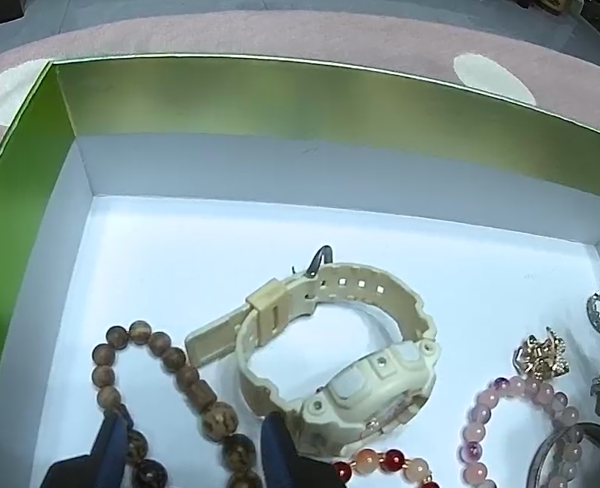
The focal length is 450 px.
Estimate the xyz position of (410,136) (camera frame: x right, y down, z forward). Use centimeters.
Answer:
(4.3, -4.1, 16.5)

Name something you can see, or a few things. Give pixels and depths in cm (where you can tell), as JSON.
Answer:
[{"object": "green box", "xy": [264, 101], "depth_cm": 15.0}, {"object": "brown bead bracelet", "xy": [183, 423]}]

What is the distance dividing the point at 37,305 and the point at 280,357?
0.085 metres

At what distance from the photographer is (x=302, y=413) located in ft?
0.373

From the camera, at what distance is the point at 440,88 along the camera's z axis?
0.482 ft

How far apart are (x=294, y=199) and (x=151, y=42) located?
15.7 cm

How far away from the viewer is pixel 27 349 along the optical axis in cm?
11.6

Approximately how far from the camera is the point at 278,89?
14.6cm

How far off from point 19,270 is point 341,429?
0.335 feet

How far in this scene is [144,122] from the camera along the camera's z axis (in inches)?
5.98

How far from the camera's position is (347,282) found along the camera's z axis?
15.6cm

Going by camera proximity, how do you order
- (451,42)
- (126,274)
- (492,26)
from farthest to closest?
(492,26) > (451,42) > (126,274)

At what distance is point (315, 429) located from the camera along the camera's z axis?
0.113 meters

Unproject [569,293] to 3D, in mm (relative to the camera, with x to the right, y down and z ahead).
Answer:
(140, 19, 199)

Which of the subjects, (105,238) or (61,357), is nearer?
(61,357)

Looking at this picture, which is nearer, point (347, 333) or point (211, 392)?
point (211, 392)

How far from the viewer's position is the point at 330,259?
165mm

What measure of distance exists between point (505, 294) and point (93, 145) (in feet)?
0.605
